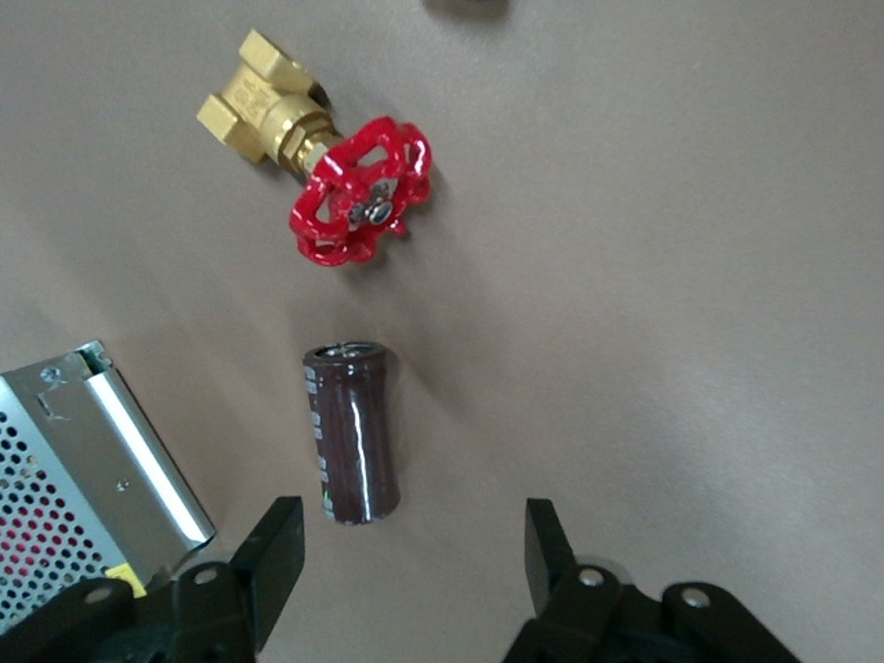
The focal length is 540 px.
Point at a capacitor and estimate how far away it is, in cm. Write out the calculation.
Pixel: (346, 373)
Opposite edges: (315, 437), (387, 428)
Apparent size = √((387 - 315)² + (437 - 428)²) = 73 px
True size ≈ 2.6 cm
Distance from the camera = focal length · true size / apparent size = 540 · 2.6 / 73 = 19.2 cm
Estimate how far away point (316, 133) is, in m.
0.168
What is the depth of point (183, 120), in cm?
19.4
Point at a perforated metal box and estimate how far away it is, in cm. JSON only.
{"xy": [97, 500], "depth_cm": 19.5}
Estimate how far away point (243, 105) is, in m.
0.168
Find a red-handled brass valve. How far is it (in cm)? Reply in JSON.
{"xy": [366, 176], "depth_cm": 15.1}
